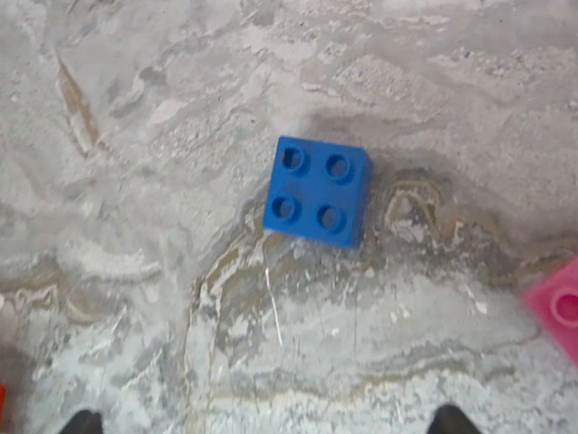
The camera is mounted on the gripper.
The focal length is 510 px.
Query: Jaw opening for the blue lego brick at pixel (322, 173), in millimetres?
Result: 35
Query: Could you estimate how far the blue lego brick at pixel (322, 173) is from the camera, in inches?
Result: 7.0
